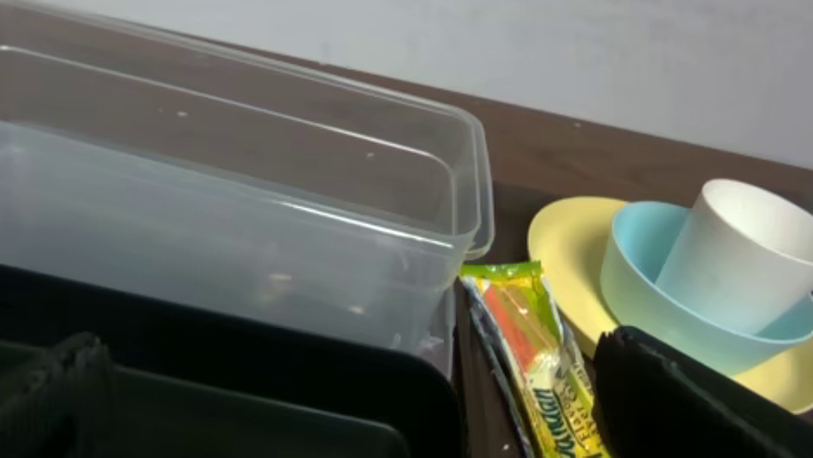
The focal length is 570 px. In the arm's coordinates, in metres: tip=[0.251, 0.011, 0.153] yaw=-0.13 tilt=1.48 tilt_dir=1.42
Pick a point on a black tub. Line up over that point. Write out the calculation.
Black tub: at (224, 403)
Going straight down, the gripper lands: below the image
Gap right in the image ≈ -0.024 m
Gap up in the image ≈ 0.096 m
Image right, in the arm's axes = (cos(yaw), sin(yaw)) = (cos(-0.13), sin(-0.13)) = (0.992, -0.130)
Image up, in the arm's axes = (-sin(yaw), cos(yaw)) = (0.130, 0.992)
Move = gap right * image right + gap up * image up = -0.024 * (0.992, -0.130) + 0.096 * (0.130, 0.992) = (-0.011, 0.098) m
New position = tip + move = (0.251, 0.011) + (-0.011, 0.098) = (0.240, 0.109) m
Distance to move = sqrt((-0.011)^2 + 0.098^2) = 0.099 m
Already lined up (within 0.02 m)? 0.099 >= 0.02, so no
